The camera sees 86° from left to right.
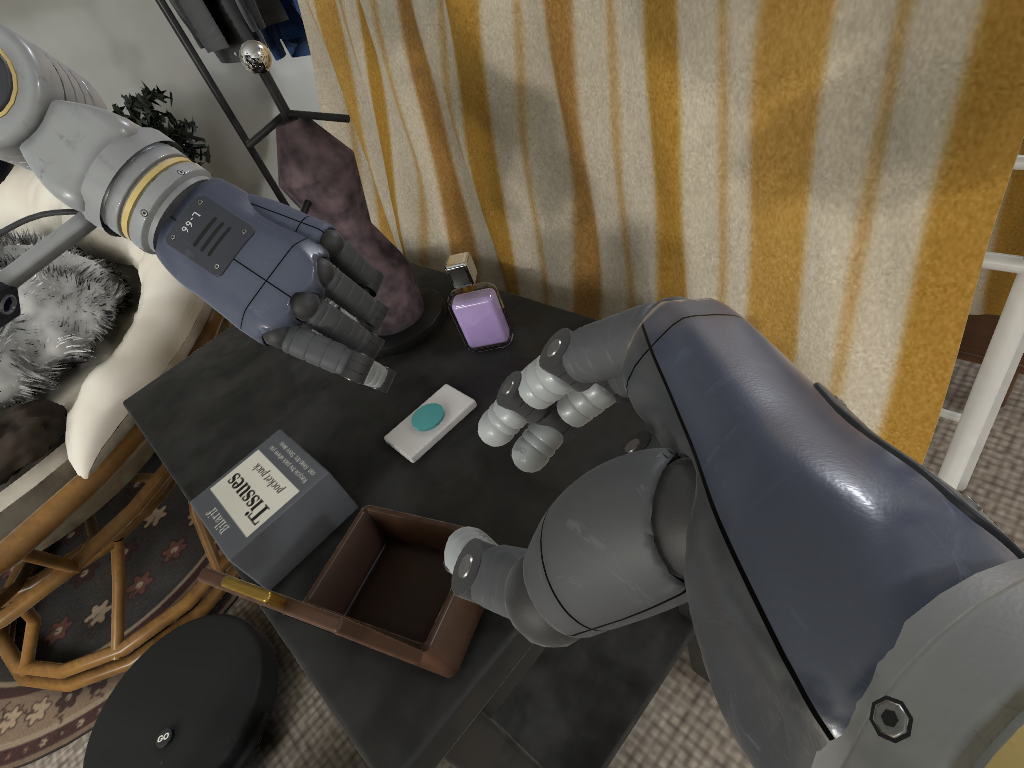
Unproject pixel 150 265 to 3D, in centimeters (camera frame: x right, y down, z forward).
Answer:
(-60.3, -19.8, 91.7)

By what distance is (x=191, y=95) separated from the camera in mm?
1906

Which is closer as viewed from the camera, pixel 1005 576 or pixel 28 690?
pixel 1005 576

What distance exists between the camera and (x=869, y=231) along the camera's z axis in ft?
1.126

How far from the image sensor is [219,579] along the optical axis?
251mm

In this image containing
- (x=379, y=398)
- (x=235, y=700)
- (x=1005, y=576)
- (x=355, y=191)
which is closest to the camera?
(x=1005, y=576)

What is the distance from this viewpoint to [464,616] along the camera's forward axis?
0.300 meters

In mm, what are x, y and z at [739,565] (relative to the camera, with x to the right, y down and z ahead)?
(31, 25, 76)

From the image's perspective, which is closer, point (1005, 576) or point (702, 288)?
point (1005, 576)

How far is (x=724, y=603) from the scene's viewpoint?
0.249 ft

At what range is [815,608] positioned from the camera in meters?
0.067

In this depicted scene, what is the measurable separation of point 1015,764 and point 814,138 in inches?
14.78

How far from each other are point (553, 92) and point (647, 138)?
0.107 m

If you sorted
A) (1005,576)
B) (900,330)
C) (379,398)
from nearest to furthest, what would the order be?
(1005,576), (900,330), (379,398)

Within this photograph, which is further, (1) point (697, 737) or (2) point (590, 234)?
(1) point (697, 737)

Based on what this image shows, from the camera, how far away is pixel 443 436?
434 mm

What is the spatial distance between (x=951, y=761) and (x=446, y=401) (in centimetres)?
41.2

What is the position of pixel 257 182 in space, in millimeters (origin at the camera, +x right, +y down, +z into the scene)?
(-990, -784, 2141)

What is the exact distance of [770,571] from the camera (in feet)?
0.238

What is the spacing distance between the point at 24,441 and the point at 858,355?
94.5cm

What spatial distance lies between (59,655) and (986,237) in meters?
1.639

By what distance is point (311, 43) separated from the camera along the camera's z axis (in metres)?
0.762

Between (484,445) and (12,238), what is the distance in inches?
45.95
